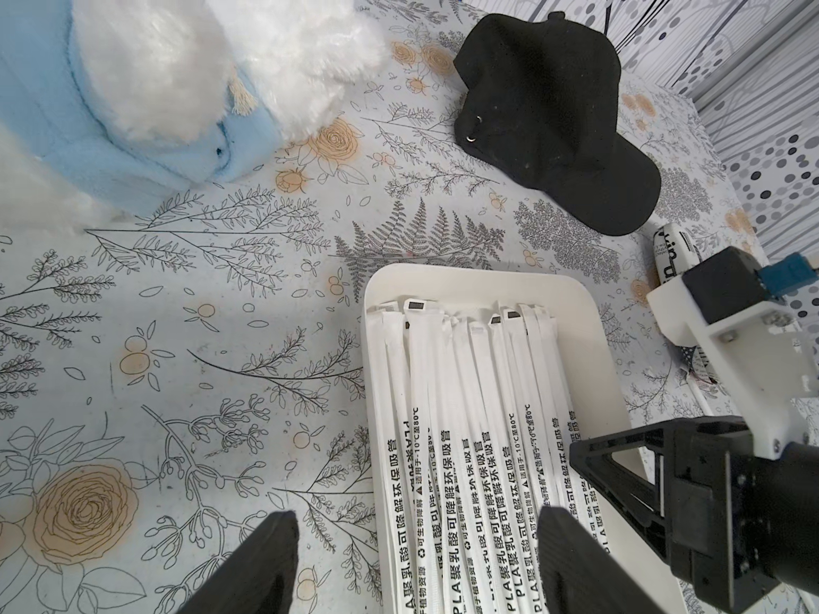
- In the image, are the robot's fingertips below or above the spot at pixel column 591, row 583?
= above
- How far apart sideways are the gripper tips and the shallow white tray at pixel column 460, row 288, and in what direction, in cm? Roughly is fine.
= 3 right
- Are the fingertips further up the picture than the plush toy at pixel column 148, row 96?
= no
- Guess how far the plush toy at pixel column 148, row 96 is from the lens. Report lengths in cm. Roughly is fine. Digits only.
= 12
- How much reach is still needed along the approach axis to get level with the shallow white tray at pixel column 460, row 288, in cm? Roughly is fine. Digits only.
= 17
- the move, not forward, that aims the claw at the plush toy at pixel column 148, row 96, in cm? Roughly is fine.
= 9 left, 10 up
